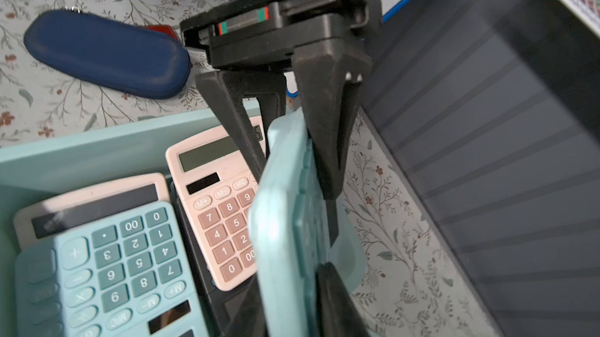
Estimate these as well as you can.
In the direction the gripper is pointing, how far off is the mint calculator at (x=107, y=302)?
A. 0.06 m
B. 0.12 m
A.
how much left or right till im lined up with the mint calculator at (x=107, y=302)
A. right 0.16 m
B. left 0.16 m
B.
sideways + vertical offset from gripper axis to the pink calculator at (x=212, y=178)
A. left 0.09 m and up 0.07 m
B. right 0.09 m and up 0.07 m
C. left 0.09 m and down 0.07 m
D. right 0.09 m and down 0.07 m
C.
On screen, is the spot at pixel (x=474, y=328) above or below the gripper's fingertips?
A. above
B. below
B.
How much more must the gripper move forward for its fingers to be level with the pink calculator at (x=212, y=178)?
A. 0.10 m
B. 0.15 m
B.
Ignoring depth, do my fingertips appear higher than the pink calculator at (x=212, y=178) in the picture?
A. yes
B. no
B.
